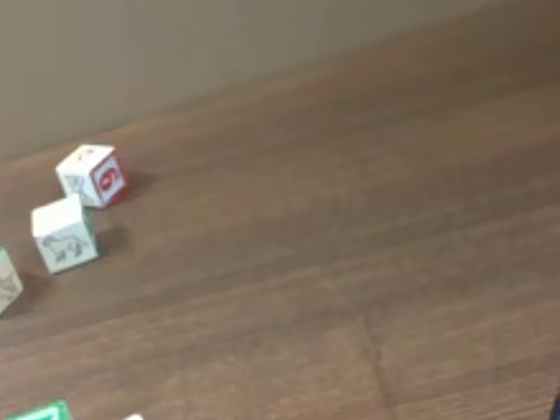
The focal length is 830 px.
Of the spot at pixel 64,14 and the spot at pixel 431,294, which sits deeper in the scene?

spot at pixel 64,14

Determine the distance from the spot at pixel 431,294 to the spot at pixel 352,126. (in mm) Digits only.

173

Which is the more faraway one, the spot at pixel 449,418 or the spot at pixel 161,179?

spot at pixel 161,179

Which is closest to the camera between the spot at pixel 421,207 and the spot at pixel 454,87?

spot at pixel 421,207

